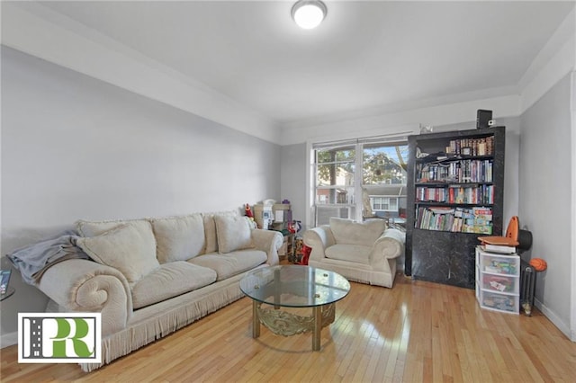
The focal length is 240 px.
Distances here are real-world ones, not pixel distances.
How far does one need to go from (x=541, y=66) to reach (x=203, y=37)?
350cm

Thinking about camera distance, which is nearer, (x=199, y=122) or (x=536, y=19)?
(x=536, y=19)

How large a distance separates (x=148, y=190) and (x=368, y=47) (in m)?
2.81

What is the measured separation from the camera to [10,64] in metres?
1.88

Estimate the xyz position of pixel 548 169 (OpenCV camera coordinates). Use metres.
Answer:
(2.65, -0.22, 2.44)

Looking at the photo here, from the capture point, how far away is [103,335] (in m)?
1.60

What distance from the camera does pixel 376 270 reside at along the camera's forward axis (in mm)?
3098

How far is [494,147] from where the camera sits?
9.84 ft

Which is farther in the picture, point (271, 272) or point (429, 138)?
point (429, 138)

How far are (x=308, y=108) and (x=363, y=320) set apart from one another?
323cm

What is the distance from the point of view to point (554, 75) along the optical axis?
2.36 metres

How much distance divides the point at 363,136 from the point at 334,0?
265cm

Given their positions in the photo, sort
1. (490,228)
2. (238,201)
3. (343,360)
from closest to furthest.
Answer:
(343,360) < (490,228) < (238,201)

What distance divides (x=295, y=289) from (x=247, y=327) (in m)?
0.54

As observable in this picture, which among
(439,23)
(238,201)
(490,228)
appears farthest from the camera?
(238,201)

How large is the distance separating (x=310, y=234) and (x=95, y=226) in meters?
2.53

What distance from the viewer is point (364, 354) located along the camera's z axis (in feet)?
5.76

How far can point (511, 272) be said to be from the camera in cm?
247

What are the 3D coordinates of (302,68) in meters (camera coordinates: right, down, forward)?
(0.17, -1.43, 2.80)

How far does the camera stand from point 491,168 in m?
3.05

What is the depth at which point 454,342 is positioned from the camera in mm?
1914

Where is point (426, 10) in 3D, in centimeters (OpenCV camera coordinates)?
(109, -143, 190)
